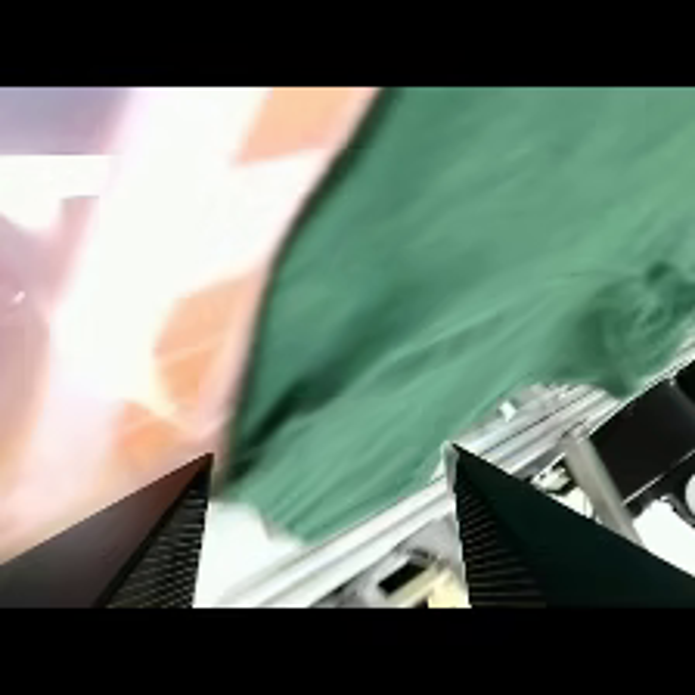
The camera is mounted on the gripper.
Question: i need the depth for the spot at (553, 460)
A rough figure will do.
Answer: Approx. 63 cm

Question: Along the viewing direction, how far away is the spot at (587, 457)? A rough figure will do.
Answer: Approx. 60 cm

Question: Would the spot at (603, 470) be farther from the viewpoint than the spot at (640, 476)?
Answer: Nope

Question: 100 cm — is the spot at (622, 488) closer than that to the camera?
Answer: Yep

Question: Compute the depth of the spot at (417, 556) in camera coordinates. A rough figure will do.
Answer: Approx. 50 cm

Question: What's the distance to the spot at (677, 383) from the camera position? A rough figure will do.
Answer: Approx. 72 cm

